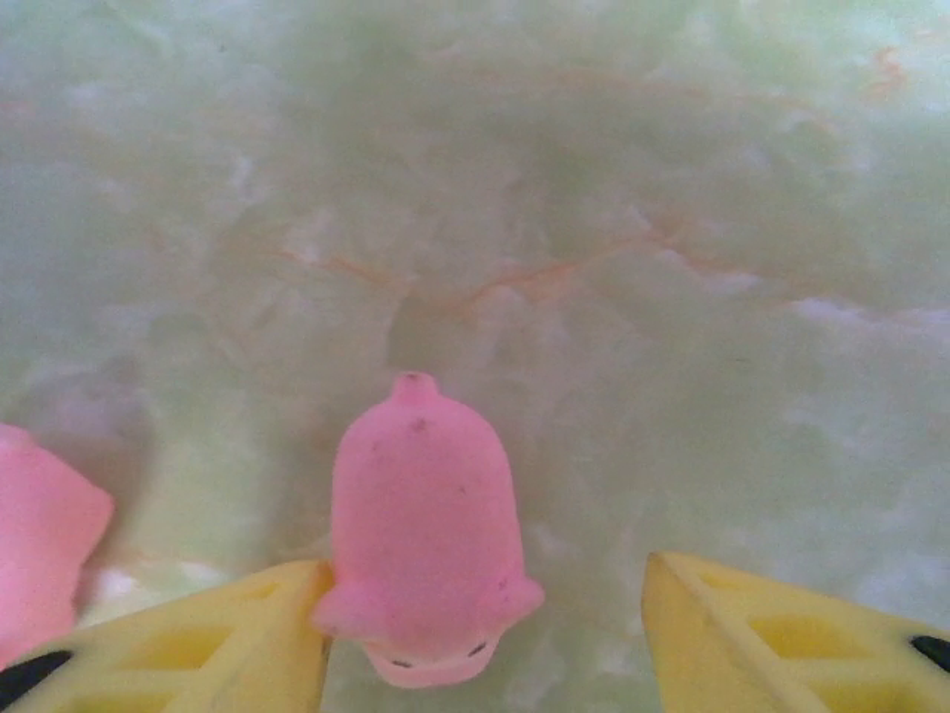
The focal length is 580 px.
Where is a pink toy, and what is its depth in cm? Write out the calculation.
Location: (434, 585)
Edges: (337, 637), (503, 450)
Size in pixels = √((503 - 337)² + (637 - 450)²) = 250 px
Physical size ≈ 3.5 cm
Depth = focal length · physical size / size in pixels = 580 · 3.5 / 250 = 8.1 cm
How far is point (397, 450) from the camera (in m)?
0.083
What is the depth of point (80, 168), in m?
0.115
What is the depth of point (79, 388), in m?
0.109
